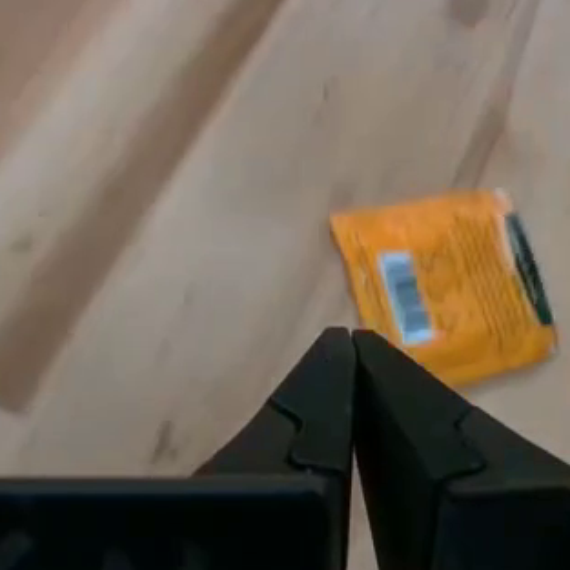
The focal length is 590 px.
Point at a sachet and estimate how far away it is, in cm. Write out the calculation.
Location: (448, 283)
Opposite edges: (418, 199), (476, 383)
Span in the image = sqrt((476 - 418)**2 + (383 - 199)**2) = 193 px
Physical span ~ 6.8 cm
Distance from the camera = focal length * physical span / span in the image = 590 * 6.8 / 193 = 20.8 cm
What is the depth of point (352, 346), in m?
0.096
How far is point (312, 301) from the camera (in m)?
0.194
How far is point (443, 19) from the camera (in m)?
0.244
